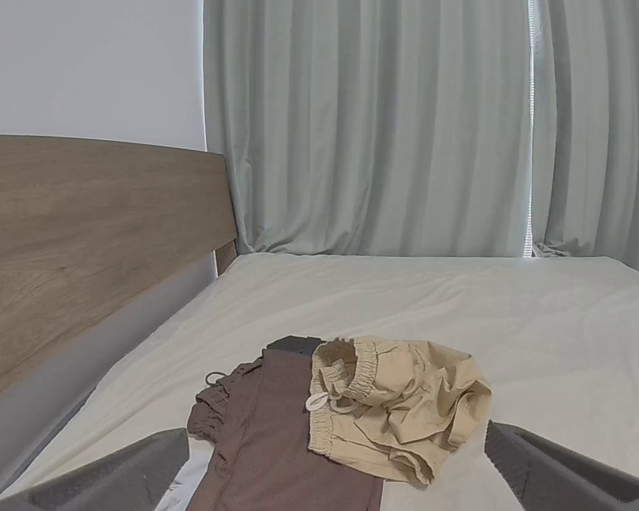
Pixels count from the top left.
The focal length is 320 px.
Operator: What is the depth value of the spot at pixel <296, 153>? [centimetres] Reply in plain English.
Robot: That's 140 centimeters.
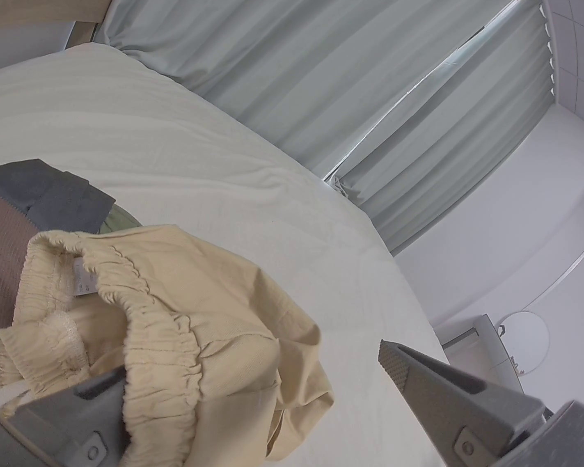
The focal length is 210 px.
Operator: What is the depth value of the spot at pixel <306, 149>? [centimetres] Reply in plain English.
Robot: That's 119 centimeters.
